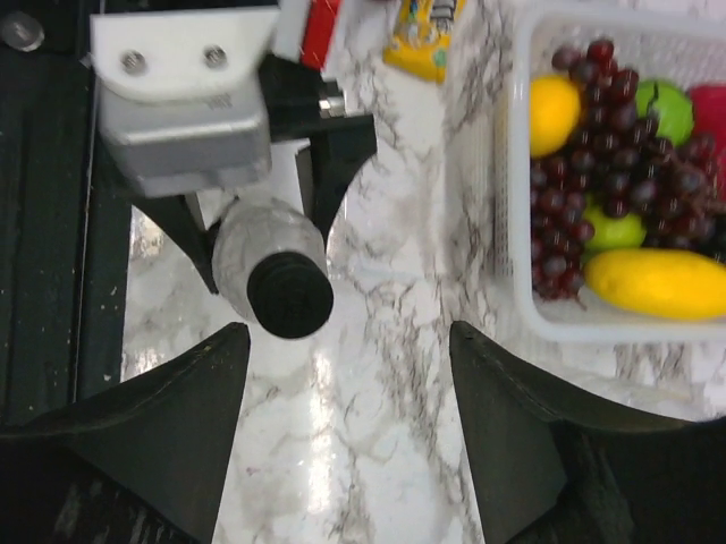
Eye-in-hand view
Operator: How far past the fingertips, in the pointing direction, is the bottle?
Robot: 0.028 m
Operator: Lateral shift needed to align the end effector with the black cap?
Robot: Left by 0.021 m
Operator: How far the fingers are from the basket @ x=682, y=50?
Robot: 0.428 m
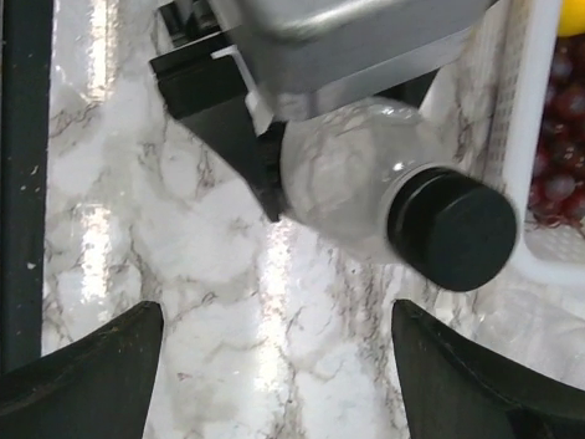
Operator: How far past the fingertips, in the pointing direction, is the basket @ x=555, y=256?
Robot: 0.112 m
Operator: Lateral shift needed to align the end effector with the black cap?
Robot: Right by 0.045 m
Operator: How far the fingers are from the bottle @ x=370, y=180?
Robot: 0.049 m
